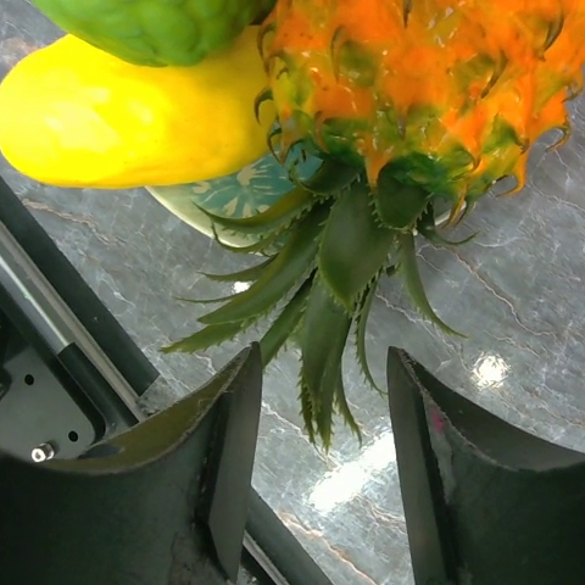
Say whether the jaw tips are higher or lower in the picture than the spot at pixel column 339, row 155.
lower
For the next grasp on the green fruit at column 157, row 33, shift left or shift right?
left
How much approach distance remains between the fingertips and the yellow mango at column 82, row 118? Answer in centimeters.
7.3
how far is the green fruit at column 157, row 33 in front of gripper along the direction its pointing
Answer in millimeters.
54
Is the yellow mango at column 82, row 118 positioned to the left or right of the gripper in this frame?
left
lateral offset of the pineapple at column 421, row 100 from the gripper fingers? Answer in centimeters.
right by 2.5
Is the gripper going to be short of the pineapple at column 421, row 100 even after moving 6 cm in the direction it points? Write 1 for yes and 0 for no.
0
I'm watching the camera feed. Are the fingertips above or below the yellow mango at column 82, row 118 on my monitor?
below
